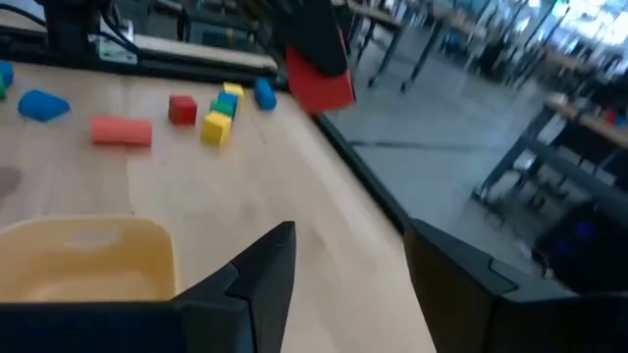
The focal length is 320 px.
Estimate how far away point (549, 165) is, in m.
2.122
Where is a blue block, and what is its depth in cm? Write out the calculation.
Location: (42, 107)
Edge pixels: (38, 121), (48, 94)
Span in pixels = sqrt((48 - 38)^2 + (121 - 94)^2) = 29 px
Physical span ≈ 3.3 cm
Depth = focal length * physical span / span in pixels = 320 * 3.3 / 29 = 36.4 cm
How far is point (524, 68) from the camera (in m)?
4.323
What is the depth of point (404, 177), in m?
2.329
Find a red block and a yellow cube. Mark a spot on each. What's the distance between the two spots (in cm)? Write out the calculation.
Red block: pixel (182, 106), depth ≈ 42.7 cm
Yellow cube: pixel (217, 122), depth ≈ 42.6 cm
Gap in the image plane ≈ 5.3 cm
Depth gap = 42.7 - 42.6 = 0.1 cm
Total distance = sqrt(gap in the image plane^2 + depth gap^2) = sqrt(5.3^2 + 0.1^2) = 5.3 cm
